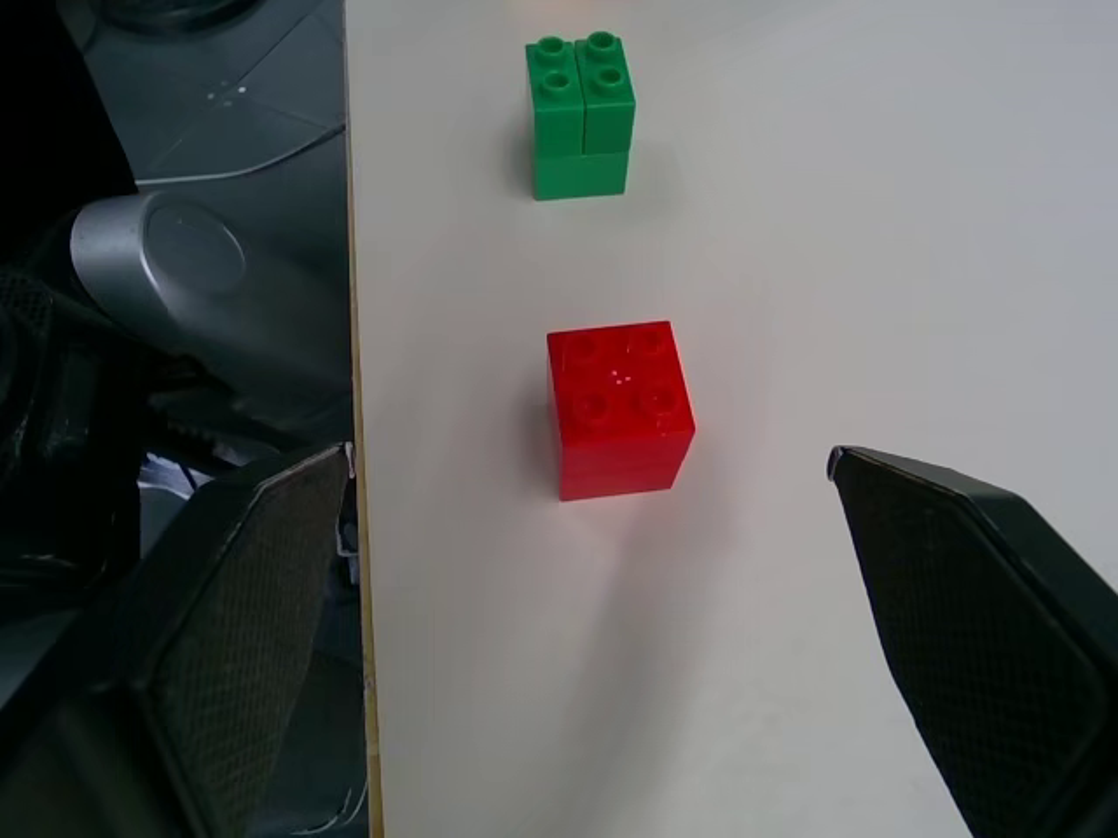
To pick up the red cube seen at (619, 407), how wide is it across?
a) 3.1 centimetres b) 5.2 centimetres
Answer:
a
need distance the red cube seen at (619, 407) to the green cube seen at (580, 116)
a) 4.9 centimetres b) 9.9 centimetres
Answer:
b
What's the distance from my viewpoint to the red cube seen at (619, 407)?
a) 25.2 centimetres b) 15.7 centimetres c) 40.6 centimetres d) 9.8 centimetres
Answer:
b
